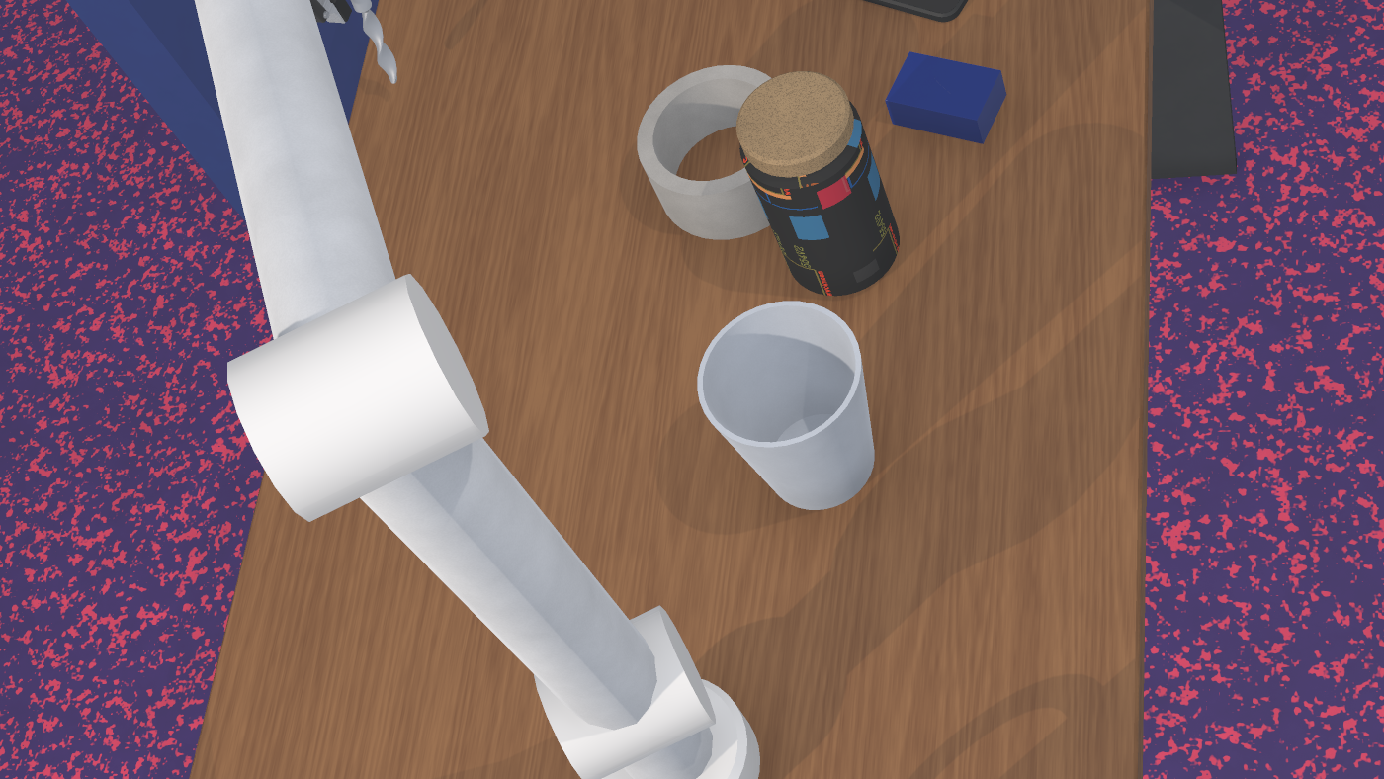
1. Is the surface at (403, 410) nearer to the point the photo was taken from than the block at (946, 97)? (yes/no)
Yes.
2. Need the farther of the surface at (769, 92) and the surface at (376, 20) from the camera. Answer in a sentence.
Of the surface at (769, 92) and the surface at (376, 20), the one sitting further away is the surface at (376, 20).
3. Which of these two is further from the camera: the surface at (945, 131), the surface at (183, 183)? Answer in a sentence.
For the surface at (945, 131) versus the surface at (183, 183), the deeper object is the surface at (183, 183).
